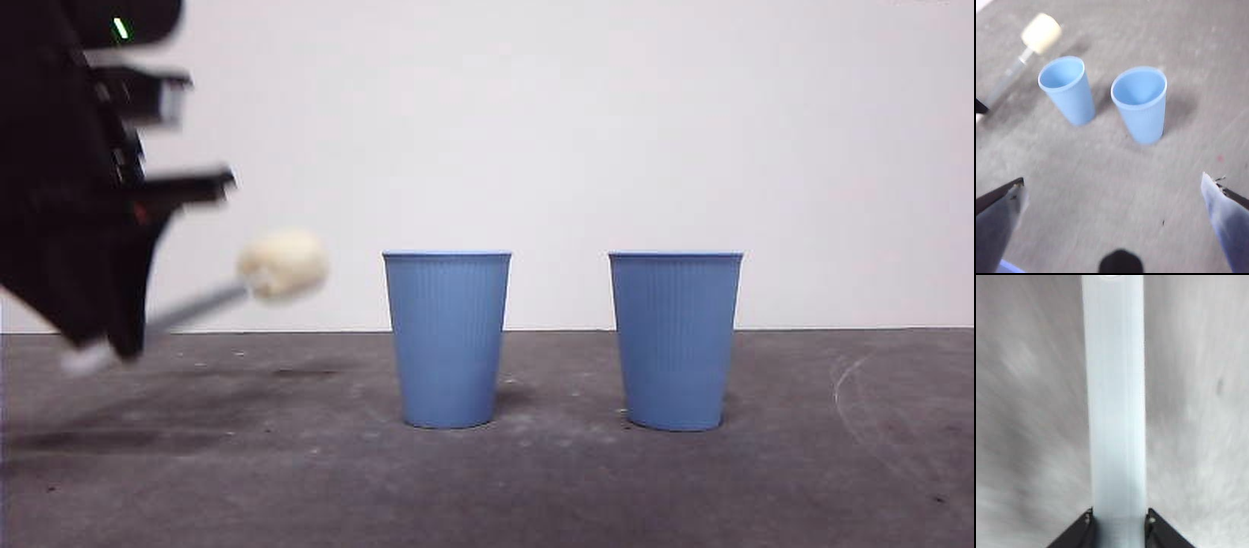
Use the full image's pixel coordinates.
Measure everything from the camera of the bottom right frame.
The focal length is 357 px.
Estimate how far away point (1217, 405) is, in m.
0.190
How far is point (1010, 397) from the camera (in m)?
0.184
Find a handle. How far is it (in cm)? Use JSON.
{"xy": [1114, 417], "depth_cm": 11.0}
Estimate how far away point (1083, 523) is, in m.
0.116
